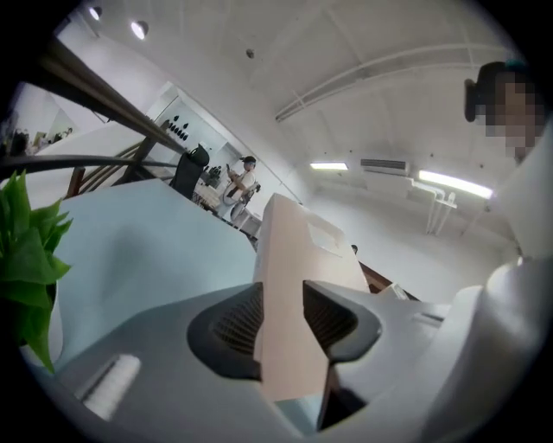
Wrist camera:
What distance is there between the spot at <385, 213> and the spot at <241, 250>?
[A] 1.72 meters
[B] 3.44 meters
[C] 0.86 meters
[B] 3.44 meters
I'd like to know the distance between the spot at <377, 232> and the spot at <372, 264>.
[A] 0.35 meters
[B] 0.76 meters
[B] 0.76 meters
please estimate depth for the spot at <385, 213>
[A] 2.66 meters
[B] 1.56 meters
[A] 2.66 meters
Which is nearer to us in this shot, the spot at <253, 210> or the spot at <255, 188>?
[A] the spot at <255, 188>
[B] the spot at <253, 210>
[A] the spot at <255, 188>
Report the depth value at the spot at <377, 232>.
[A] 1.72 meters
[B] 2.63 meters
[B] 2.63 meters
